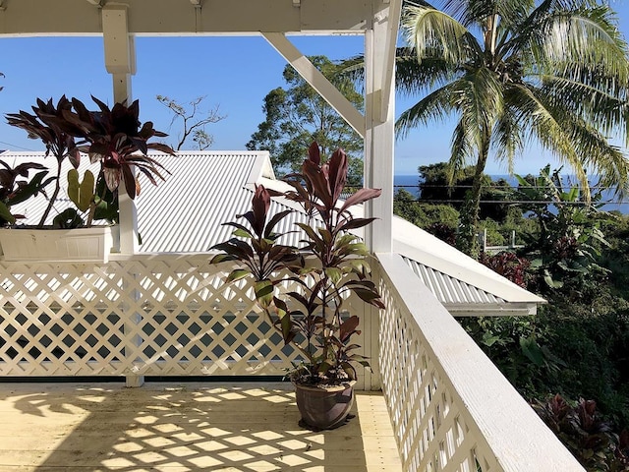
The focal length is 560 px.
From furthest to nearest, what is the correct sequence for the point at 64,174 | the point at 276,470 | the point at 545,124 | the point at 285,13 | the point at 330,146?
the point at 330,146
the point at 545,124
the point at 64,174
the point at 285,13
the point at 276,470

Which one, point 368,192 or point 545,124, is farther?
point 545,124

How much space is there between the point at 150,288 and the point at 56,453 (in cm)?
102

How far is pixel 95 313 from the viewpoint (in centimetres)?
331

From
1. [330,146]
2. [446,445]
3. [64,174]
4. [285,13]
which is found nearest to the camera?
[446,445]

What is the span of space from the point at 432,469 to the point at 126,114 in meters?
2.25

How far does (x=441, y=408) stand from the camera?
1547mm

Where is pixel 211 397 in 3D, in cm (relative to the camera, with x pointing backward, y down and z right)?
(-327, 94, -60)

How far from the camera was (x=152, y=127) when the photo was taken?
298cm

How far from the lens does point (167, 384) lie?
3477 mm

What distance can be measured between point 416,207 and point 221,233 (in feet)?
36.0

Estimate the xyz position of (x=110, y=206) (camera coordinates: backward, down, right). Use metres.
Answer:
(-3.29, -0.18, -1.20)

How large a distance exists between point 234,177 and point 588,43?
6.43 meters

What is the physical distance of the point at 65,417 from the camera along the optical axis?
300 cm

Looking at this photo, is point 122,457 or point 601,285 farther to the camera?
point 601,285

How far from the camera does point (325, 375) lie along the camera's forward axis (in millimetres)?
2855

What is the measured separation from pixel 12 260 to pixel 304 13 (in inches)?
85.0

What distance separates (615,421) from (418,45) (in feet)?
22.2

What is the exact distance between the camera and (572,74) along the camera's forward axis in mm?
10891

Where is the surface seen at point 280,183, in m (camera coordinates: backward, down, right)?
(-9.62, -0.90, -0.58)

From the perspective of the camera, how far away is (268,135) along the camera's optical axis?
717 inches

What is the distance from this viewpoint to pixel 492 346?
934cm

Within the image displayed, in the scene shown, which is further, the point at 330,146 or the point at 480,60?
the point at 330,146
